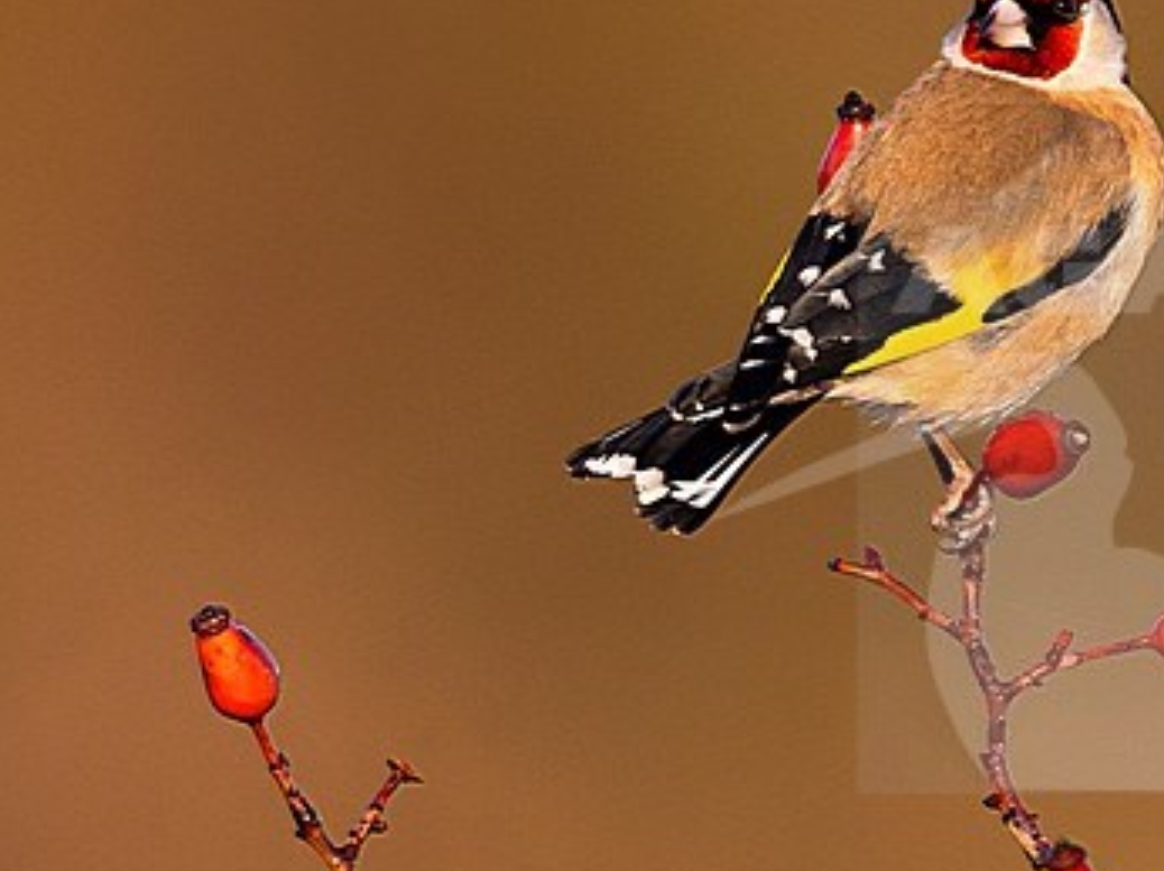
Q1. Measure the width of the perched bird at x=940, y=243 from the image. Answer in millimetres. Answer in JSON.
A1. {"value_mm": 54}

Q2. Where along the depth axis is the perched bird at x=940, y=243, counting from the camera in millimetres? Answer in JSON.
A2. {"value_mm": 779}

